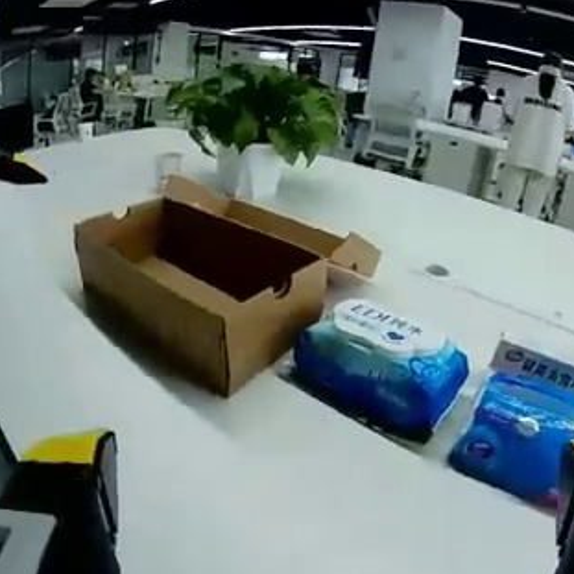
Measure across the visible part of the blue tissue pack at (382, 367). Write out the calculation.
Actual size ≈ 14.7 cm
Edge pixels: (305, 331), (453, 401)
Size in pixels = sqrt((453 - 305)^2 + (401 - 331)^2) = 164 px
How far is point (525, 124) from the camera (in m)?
2.41
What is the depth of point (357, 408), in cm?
33.3
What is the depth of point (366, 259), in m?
0.50
